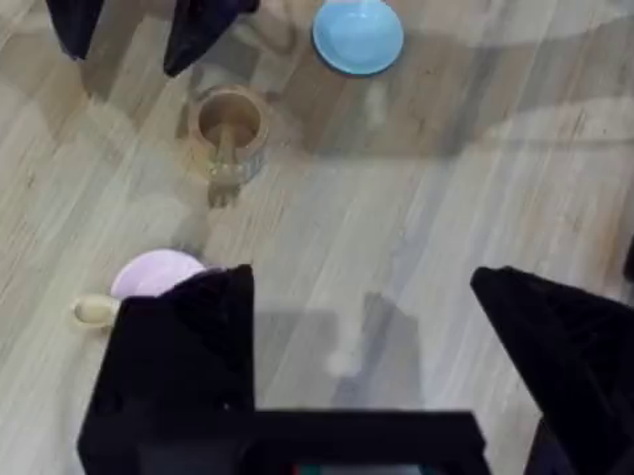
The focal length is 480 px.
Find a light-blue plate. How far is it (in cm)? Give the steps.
Position in the image: (357, 27)
Opposite edges: (313, 37), (403, 37)
Apparent size = 403 − 313 = 90 px
Real size ≈ 7.8 cm
Depth = focal length × real size / apparent size = 480 × 7.8 / 90 = 41.6 cm
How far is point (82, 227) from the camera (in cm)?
37.4
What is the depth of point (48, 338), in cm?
35.4
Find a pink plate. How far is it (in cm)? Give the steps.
Position in the image: (160, 268)
Opposite edges: (111, 294), (189, 255)
Apparent size = √((189 − 111)² + (294 − 255)²) = 87 px
Real size ≈ 6.3 cm
Depth = focal length × real size / apparent size = 480 × 6.3 / 87 = 34.8 cm
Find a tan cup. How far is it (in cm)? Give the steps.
Position in the image: (227, 118)
Opposite edges: (229, 86), (229, 184)
Apparent size = 184 − 86 = 98 px
Real size ≈ 7.3 cm
Depth = focal length × real size / apparent size = 480 × 7.3 / 98 = 35.8 cm
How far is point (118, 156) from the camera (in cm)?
38.8
